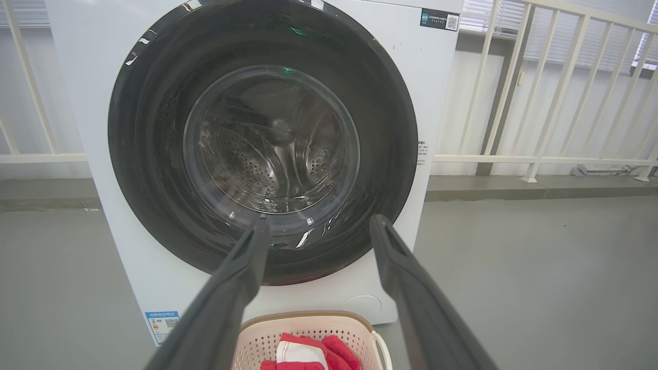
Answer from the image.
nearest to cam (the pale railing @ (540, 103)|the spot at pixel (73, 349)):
The spot at pixel (73, 349)
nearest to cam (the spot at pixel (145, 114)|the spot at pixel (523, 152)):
The spot at pixel (145, 114)
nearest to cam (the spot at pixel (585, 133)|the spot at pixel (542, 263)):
The spot at pixel (542, 263)
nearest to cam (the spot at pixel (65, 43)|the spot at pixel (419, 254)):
The spot at pixel (65, 43)
